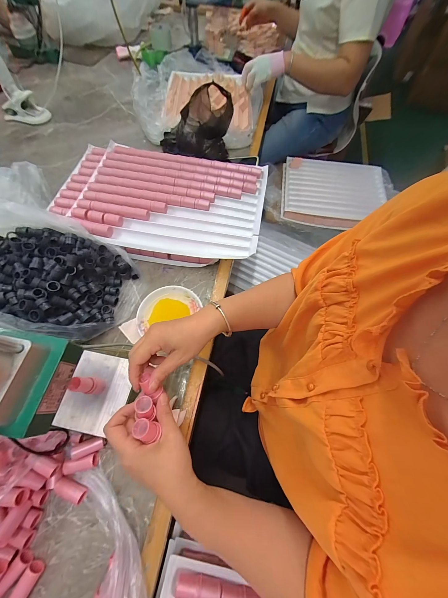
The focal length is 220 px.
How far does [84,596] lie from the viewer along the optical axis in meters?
0.310

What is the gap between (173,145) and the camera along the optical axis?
2.157 feet

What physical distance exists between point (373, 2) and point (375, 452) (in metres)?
1.134

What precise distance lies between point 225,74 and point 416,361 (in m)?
1.179

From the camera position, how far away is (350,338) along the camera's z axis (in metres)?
0.225

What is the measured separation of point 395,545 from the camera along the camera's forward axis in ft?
0.484

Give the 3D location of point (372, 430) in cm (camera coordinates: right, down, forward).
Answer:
(12.3, 10.8, 18.5)

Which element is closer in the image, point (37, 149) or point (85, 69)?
point (37, 149)

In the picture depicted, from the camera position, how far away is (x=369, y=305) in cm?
21.9

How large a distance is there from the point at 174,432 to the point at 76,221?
47.2cm

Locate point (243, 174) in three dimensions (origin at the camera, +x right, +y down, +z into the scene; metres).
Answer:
(0.051, -0.328, 0.587)

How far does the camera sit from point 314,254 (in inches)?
13.78

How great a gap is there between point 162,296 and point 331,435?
1.259 ft

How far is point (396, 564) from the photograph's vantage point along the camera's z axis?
0.468 ft

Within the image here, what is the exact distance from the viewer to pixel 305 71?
28.25 inches

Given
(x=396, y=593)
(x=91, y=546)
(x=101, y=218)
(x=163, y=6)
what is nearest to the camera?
(x=396, y=593)

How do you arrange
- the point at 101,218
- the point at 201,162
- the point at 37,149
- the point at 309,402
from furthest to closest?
the point at 37,149, the point at 201,162, the point at 101,218, the point at 309,402

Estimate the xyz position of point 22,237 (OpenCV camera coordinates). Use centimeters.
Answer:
(-42.3, -12.8, 46.9)

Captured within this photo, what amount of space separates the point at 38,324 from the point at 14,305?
0.067 m

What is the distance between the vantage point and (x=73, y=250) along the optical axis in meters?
0.482

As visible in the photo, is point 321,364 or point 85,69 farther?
point 85,69

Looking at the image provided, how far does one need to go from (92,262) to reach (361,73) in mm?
1076

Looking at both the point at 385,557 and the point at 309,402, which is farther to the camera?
the point at 309,402
